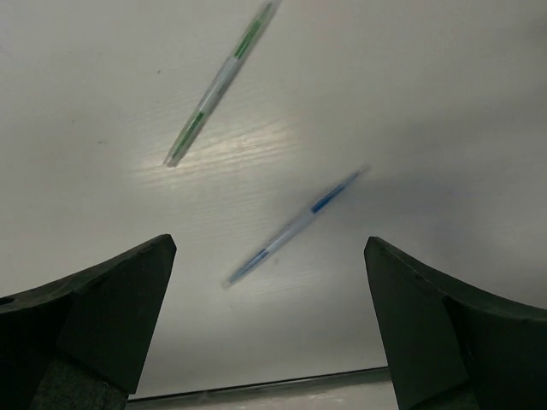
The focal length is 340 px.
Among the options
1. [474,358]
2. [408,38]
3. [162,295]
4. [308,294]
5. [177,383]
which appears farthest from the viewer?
[177,383]

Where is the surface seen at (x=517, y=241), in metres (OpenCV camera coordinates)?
(0.179, 0.029, 0.251)

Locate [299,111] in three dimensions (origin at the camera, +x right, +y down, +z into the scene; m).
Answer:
(0.014, -0.070, 0.257)

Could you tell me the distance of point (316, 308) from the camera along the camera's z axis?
280mm

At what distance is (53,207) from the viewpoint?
0.30 meters

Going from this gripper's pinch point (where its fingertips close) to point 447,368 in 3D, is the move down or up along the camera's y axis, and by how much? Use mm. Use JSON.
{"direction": "down", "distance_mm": 20}

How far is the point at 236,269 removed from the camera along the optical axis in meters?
0.28

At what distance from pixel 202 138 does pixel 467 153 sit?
0.666 ft

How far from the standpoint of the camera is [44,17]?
0.27 meters

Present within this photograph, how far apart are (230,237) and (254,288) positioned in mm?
48

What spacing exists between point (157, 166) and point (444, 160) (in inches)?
8.92

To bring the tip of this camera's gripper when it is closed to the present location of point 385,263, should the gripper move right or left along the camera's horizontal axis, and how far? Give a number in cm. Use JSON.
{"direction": "right", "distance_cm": 4.4}

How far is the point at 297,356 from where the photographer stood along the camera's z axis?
289 mm

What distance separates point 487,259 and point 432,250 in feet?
0.14

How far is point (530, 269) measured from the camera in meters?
0.25

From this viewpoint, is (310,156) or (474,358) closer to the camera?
(474,358)

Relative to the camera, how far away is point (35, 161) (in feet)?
0.96

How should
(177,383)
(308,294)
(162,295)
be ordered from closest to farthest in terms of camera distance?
(162,295) → (308,294) → (177,383)

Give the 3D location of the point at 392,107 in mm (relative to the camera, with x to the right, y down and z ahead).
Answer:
(83, -71, 248)

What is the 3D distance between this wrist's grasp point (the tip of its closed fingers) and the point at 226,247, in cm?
13.9

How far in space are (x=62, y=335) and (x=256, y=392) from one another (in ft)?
0.86

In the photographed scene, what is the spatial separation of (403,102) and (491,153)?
0.07 metres

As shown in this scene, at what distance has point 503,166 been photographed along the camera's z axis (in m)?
0.24

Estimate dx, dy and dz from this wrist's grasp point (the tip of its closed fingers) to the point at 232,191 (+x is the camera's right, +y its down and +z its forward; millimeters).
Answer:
(-34, -28, 124)

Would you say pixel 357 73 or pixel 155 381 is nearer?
pixel 357 73

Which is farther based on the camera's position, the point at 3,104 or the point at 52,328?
the point at 3,104

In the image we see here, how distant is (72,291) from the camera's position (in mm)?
86
